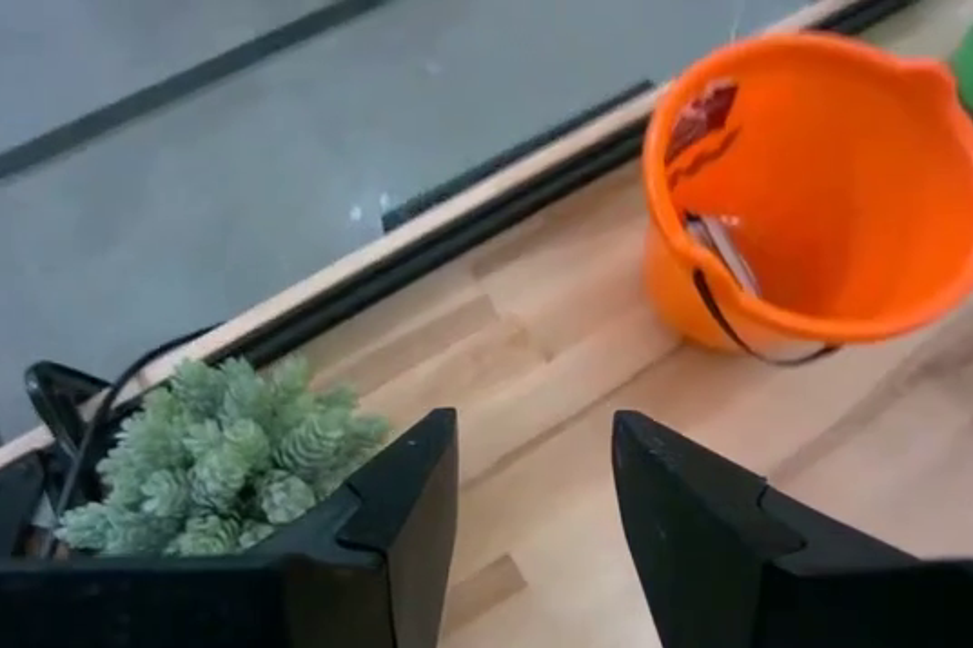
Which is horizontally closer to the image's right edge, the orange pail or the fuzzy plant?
The orange pail
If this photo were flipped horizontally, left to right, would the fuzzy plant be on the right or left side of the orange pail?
Right
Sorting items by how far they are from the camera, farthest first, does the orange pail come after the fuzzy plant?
No
